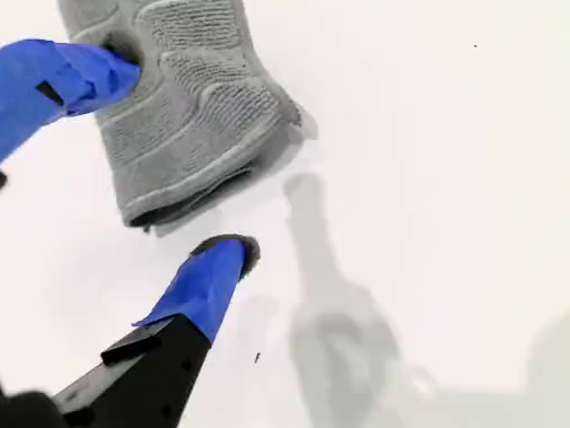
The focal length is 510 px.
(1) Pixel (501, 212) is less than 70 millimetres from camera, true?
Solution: no
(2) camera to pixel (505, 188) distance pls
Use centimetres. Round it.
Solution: approximately 16 centimetres
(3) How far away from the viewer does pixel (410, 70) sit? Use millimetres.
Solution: approximately 175 millimetres
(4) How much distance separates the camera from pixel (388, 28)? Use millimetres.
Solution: approximately 179 millimetres
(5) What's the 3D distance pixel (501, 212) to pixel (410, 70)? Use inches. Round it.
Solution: approximately 2 inches
